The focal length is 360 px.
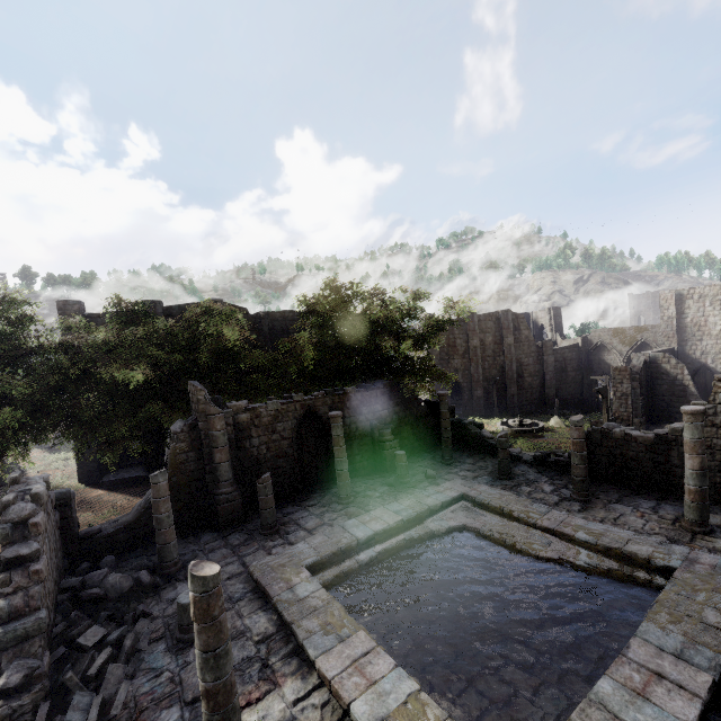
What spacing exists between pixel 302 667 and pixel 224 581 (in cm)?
445

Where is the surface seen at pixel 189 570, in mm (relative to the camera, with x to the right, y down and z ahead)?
(-2828, 3481, 5973)

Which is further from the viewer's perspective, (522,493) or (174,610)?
(522,493)

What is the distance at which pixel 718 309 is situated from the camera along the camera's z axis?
116ft

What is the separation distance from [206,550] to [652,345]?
46.6 meters

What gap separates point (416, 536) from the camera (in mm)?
13086

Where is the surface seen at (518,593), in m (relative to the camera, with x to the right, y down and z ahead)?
(4.35, 6.39, 9.90)

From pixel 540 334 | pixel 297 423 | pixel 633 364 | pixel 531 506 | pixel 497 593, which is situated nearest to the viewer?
pixel 497 593

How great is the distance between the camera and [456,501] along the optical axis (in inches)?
596

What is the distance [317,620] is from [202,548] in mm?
6546

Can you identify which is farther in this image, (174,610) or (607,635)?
(174,610)

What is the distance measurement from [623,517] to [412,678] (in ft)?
33.5

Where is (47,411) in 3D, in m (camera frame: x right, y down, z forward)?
(-13.58, 2.23, 15.66)

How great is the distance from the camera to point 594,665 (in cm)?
759

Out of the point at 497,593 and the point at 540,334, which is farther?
the point at 540,334

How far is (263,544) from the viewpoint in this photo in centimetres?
1304

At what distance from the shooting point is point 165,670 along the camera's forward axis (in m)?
8.04

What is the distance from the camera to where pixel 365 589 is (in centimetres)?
1052

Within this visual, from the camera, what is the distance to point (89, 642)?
8266 millimetres

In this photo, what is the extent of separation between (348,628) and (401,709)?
2.20m

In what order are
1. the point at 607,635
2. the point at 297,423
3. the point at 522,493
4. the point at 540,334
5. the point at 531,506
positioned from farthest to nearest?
the point at 540,334 → the point at 297,423 → the point at 522,493 → the point at 531,506 → the point at 607,635

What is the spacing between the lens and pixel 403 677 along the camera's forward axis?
7.03 m

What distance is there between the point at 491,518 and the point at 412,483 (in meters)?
4.36
